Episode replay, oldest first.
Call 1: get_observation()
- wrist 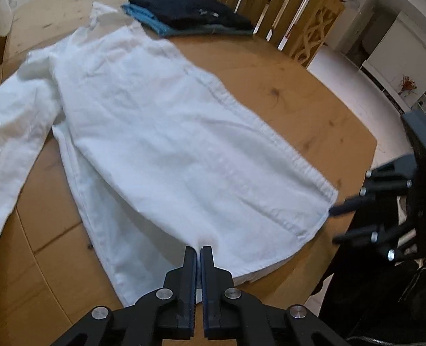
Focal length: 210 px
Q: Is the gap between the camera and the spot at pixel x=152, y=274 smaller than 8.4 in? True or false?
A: true
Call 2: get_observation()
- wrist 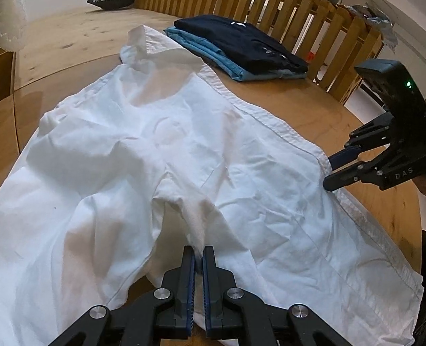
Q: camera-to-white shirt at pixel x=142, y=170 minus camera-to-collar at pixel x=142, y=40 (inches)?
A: -4.5
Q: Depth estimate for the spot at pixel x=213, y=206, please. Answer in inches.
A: 5.4
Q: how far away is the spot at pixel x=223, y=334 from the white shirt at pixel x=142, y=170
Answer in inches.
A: 4.5
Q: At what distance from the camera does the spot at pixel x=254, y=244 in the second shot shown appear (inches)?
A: 6.1
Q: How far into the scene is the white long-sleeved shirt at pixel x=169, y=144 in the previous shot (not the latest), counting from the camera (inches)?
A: 8.9
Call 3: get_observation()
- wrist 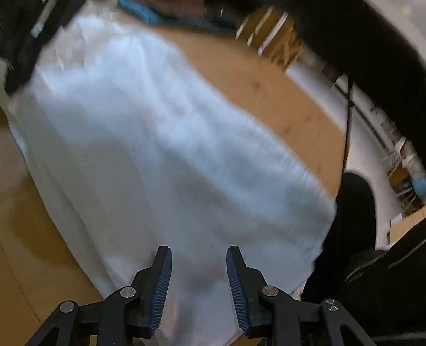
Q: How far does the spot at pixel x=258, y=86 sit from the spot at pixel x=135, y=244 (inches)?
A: 18.4
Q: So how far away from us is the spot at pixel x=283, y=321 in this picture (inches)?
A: 2.3
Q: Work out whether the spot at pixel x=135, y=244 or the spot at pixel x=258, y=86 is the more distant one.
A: spot at pixel x=258, y=86
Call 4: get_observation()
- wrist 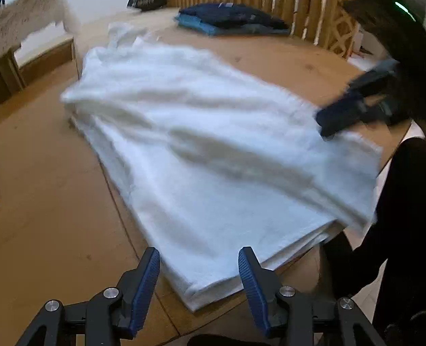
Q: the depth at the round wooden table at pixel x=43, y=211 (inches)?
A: 6.8
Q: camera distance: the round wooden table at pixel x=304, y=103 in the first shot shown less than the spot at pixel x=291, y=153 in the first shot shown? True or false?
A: false
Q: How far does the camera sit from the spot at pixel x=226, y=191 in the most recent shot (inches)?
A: 7.0
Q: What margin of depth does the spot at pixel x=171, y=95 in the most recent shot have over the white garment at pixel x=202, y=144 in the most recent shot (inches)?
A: 1.9
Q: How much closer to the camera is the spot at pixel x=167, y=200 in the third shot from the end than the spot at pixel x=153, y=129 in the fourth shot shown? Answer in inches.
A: 3.5
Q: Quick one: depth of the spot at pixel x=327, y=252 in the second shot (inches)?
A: 6.7
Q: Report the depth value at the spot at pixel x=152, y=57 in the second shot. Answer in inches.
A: 9.8
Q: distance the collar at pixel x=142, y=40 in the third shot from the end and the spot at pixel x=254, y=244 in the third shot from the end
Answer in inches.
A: 11.9
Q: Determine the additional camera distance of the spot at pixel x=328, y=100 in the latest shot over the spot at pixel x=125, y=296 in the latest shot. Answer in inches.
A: 9.9
